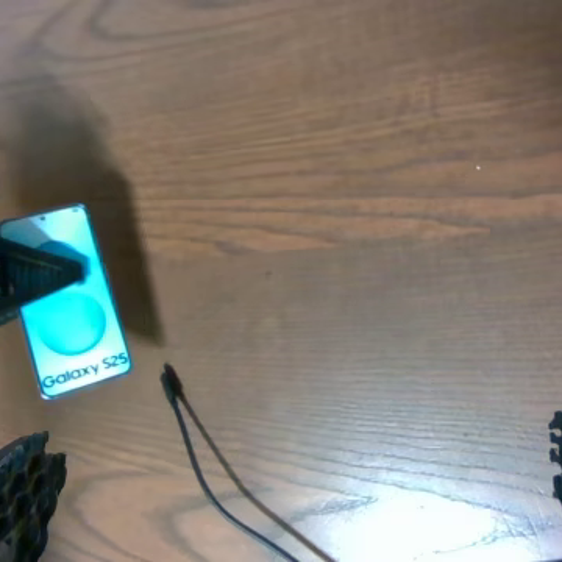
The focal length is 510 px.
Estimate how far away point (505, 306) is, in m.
0.32
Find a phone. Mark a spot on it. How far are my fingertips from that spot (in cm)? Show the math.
Where the fingertips would meet: pixel (284, 464), depth: about 9.5 cm
Phone: pixel (74, 328), depth: about 39.1 cm
Forward = object depth - fingertip depth = 39.1 - 9.5 = 29.6 cm
Right of the fingertips: about -16.4 cm
Down from the fingertips: about 0.4 cm
Total distance = sqrt(forward^2 + right^2 + down^2) = sqrt(29.6^2 + (-16.4)^2 + 0.4^2) = 33.8 cm
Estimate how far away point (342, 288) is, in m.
0.37
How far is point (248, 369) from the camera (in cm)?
39.8
